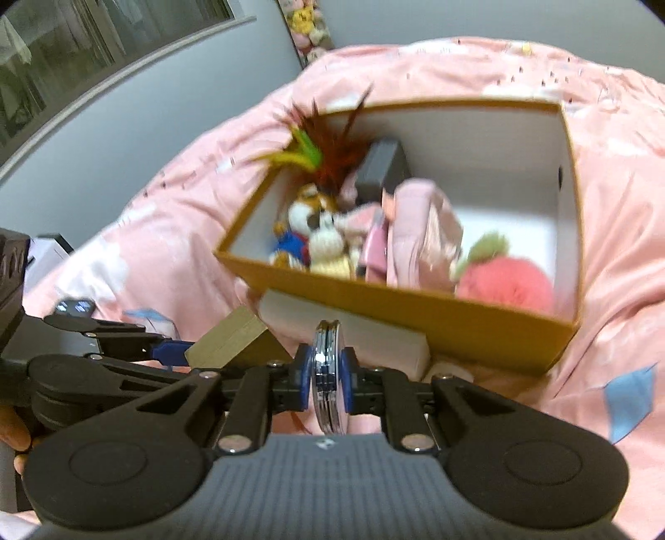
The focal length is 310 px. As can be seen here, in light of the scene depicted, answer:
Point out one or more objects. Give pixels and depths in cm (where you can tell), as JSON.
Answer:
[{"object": "cardboard box", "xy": [416, 310], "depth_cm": 19.0}, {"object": "round clear disc case", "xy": [328, 374]}]

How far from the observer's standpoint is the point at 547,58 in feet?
2.010

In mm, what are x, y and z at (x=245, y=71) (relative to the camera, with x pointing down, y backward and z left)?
(-1271, -1552, 500)

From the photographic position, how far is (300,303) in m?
0.275

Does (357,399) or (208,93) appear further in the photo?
(208,93)

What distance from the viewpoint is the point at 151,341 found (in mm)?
185

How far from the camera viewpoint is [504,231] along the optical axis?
0.279 meters

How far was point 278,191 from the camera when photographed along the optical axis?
1.097ft

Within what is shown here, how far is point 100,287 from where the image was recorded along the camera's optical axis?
0.286 meters

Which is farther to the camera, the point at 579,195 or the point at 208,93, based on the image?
the point at 208,93

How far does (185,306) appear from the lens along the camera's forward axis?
0.995 feet

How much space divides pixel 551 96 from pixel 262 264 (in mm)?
647

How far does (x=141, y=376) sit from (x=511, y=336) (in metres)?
0.199

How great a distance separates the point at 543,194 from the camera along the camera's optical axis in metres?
0.272

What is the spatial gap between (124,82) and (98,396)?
5.143 ft

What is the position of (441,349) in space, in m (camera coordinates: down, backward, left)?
(0.056, -0.233, -0.092)

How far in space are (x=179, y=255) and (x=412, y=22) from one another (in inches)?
82.79

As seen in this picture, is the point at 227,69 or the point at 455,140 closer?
the point at 455,140
